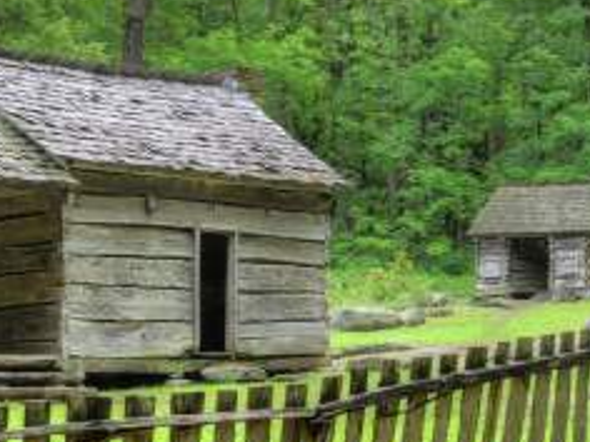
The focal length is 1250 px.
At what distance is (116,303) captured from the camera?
699 inches

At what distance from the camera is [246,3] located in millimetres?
51746

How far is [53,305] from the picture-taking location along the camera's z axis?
56.4 feet

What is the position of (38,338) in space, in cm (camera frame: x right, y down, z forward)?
(-362, 166, 1744)

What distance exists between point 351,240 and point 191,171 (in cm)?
2778

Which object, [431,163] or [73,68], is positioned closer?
[73,68]

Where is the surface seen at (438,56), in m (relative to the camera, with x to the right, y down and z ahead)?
(5.50, -6.36, 49.47)

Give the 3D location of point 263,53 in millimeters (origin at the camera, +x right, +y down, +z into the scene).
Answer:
(-1130, -5868, 44329)

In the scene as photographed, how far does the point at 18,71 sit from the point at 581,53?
35.6m

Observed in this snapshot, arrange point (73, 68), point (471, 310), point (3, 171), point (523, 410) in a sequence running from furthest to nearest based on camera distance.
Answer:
point (471, 310), point (73, 68), point (3, 171), point (523, 410)

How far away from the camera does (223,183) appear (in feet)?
63.0

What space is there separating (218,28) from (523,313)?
738 inches

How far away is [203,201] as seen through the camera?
19.1 meters

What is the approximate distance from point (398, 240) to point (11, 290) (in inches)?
1153

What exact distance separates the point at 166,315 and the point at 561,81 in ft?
112

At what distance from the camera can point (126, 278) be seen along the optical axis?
17932 millimetres

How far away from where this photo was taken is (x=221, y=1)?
50.7m

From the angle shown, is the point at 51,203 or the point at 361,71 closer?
the point at 51,203

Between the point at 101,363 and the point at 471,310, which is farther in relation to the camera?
the point at 471,310

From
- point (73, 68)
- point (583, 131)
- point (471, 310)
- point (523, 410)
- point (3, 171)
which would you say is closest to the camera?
point (523, 410)

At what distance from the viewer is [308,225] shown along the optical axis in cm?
2092

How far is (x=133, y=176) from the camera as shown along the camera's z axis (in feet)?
58.8

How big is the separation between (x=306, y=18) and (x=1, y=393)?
37.8 metres
